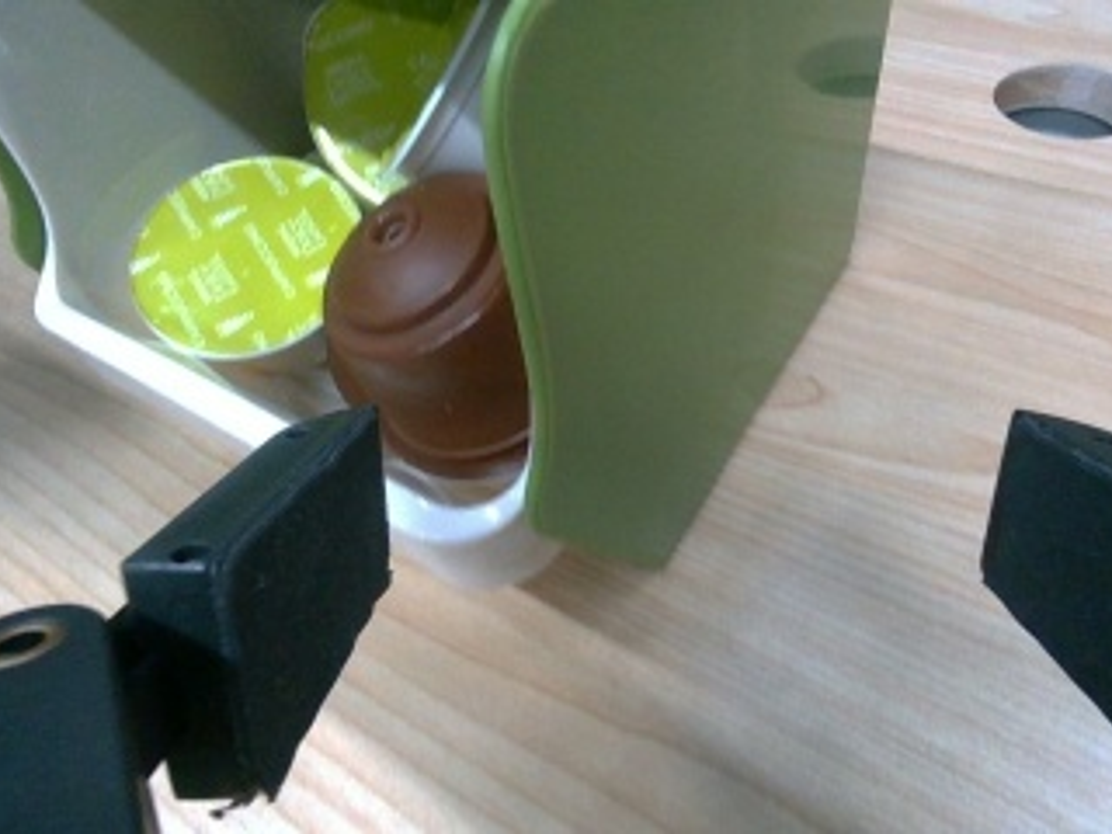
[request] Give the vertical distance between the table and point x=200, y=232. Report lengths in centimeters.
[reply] 6.0
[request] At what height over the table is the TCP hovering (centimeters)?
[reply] 6.5
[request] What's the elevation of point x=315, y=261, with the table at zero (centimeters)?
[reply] 5.3
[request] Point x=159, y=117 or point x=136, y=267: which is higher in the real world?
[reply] point x=159, y=117
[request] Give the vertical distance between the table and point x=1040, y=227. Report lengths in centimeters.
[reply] 0.0
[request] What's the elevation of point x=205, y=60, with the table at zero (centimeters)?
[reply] 8.6
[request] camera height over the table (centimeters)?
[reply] 15.7
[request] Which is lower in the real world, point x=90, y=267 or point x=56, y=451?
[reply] point x=56, y=451
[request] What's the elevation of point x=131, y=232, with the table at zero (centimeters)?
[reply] 6.3
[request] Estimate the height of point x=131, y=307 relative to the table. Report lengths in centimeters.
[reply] 5.4
